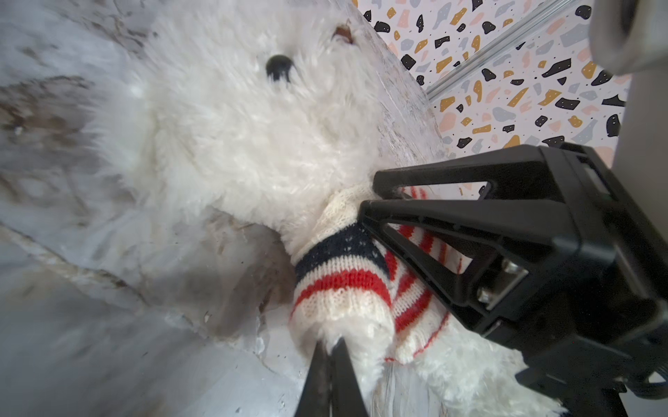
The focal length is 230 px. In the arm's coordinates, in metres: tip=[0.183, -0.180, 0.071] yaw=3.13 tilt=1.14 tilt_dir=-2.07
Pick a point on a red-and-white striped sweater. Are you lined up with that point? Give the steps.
Red-and-white striped sweater: at (340, 277)
Where the gripper would land if lowered vertically: (245, 354)
Error right in the image: about -0.001 m
Error up in the image: about 0.027 m
Image right, in the arm's axes = (cos(yaw), sin(yaw)) = (cos(3.13), sin(3.13)) = (-1.000, 0.012)
Image up, in the arm's axes = (-sin(yaw), cos(yaw)) = (-0.012, -1.000)
Move = error right * image right + error up * image up = -0.001 * (-1.000, 0.012) + 0.027 * (-0.012, -1.000) = (0.001, -0.027) m
Goal = tip + move = (0.183, -0.180) + (0.001, -0.027) = (0.184, -0.207) m
Distance to move = sqrt(0.001^2 + (-0.027)^2) = 0.027 m
Lined up (within 0.02 m)? 0.027 >= 0.02, so no
